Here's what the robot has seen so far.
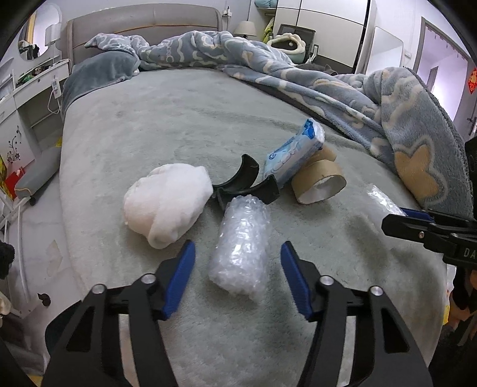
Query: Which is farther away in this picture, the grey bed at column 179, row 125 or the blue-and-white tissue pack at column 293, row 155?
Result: the grey bed
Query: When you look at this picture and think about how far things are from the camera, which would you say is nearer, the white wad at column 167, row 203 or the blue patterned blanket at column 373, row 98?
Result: the white wad
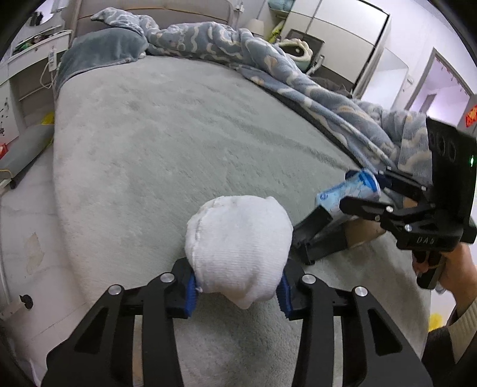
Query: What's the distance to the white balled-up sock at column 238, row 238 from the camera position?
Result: 8.7 centimetres
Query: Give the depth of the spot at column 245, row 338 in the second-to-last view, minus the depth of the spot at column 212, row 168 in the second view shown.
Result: -10.1 centimetres
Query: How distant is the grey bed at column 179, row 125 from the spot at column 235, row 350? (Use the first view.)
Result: 28.0 centimetres
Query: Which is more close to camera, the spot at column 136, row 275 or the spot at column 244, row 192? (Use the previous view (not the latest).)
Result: the spot at column 136, row 275
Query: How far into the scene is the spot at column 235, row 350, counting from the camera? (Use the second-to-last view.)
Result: 8.2 centimetres
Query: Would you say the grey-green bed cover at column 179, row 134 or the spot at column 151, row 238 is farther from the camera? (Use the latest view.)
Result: the grey-green bed cover at column 179, row 134
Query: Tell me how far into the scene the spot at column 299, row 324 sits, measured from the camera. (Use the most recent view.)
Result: 10.7 centimetres
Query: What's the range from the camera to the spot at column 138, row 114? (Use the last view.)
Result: 22.6 centimetres
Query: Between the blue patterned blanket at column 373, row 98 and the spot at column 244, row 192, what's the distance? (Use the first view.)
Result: 41.0 centimetres
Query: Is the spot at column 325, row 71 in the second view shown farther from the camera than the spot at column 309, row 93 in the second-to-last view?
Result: yes
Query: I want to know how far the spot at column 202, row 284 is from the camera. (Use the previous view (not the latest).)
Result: 11.1 centimetres
